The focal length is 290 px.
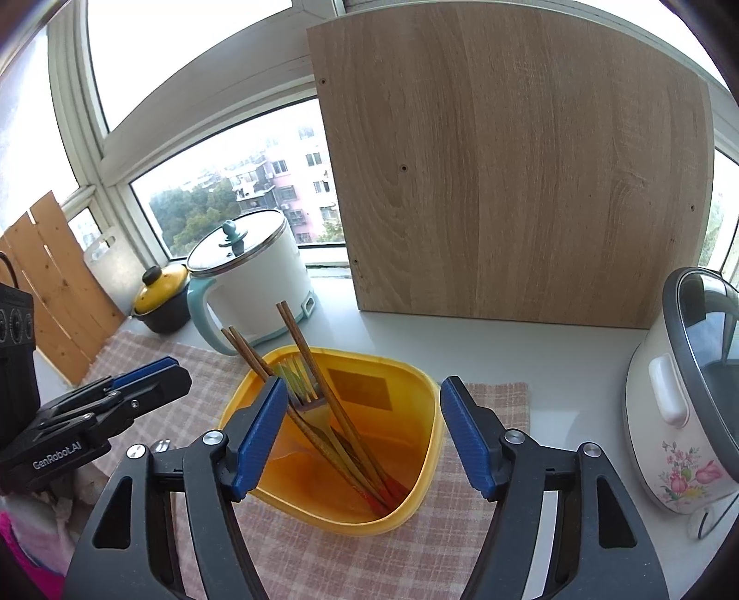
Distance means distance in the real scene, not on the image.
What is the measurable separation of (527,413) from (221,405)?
385mm

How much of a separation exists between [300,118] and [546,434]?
54.5 cm

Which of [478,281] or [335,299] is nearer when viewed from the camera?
[478,281]

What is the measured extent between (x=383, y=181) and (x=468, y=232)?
11.5 centimetres

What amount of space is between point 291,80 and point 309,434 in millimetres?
402

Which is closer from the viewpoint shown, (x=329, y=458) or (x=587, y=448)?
(x=587, y=448)

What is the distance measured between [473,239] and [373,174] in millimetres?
139

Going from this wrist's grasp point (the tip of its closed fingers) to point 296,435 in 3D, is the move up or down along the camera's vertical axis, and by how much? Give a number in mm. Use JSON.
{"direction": "down", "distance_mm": 65}

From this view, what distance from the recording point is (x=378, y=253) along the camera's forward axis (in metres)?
0.36

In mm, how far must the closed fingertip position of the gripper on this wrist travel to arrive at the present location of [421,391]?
65

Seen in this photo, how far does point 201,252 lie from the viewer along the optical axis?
37.6cm

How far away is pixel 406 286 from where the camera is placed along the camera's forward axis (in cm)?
38.2

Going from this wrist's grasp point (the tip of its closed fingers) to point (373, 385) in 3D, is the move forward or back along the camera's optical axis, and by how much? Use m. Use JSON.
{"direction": "forward", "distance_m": 0.083}

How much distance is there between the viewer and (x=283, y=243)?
0.37 meters

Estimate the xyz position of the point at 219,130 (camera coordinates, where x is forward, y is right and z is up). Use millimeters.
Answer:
(396, -265, 324)

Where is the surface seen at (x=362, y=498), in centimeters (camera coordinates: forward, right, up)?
(23.0, -0.2, -18.4)

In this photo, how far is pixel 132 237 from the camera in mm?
588

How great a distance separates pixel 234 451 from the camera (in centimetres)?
7.1

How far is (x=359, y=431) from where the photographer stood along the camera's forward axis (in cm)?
27.5

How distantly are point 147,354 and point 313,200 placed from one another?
0.46m

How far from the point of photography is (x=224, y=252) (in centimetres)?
35.2

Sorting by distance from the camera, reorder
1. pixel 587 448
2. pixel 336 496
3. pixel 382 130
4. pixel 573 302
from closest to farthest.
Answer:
pixel 587 448
pixel 336 496
pixel 382 130
pixel 573 302

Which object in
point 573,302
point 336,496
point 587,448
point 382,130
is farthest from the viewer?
point 573,302

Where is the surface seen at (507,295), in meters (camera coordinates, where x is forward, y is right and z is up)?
(0.339, 0.187, 0.015)

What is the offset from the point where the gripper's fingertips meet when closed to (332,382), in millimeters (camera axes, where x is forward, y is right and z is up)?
(98, -27, -25)

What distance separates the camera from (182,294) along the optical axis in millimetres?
466

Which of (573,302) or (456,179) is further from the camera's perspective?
(573,302)
